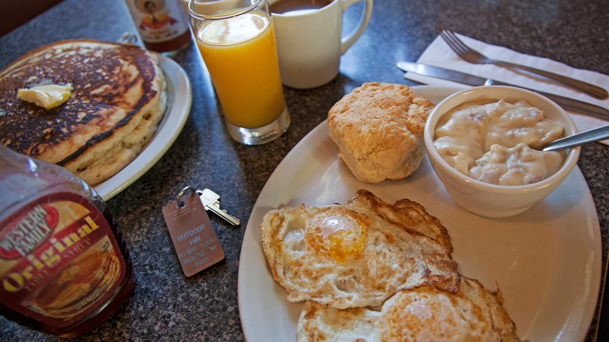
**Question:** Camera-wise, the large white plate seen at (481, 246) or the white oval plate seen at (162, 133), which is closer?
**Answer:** the large white plate

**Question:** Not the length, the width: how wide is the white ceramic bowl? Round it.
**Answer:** 9 cm

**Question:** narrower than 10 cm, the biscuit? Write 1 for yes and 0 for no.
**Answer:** 1

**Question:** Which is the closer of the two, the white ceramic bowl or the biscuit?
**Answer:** the white ceramic bowl

